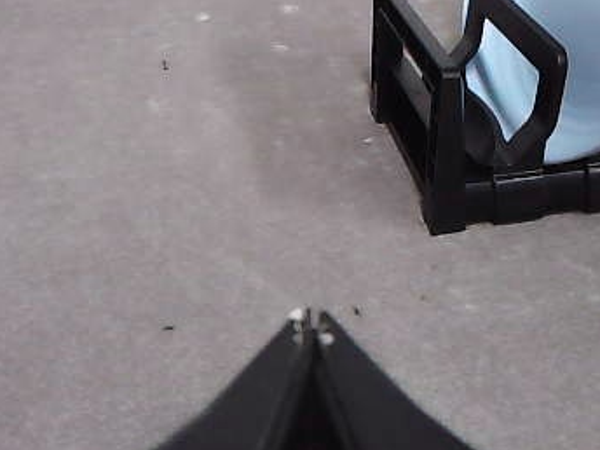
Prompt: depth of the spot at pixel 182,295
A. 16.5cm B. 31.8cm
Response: B. 31.8cm

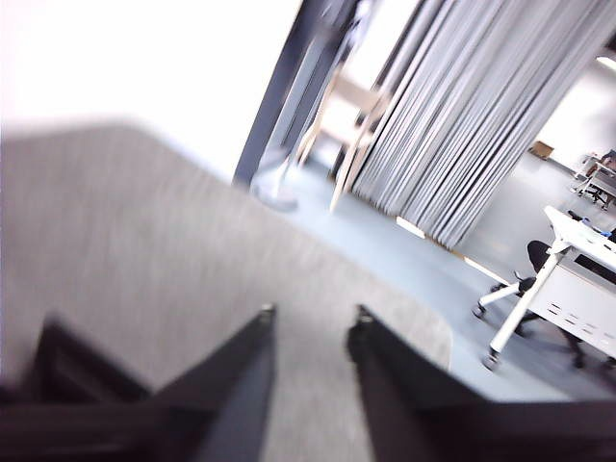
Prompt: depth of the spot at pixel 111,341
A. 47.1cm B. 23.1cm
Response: A. 47.1cm

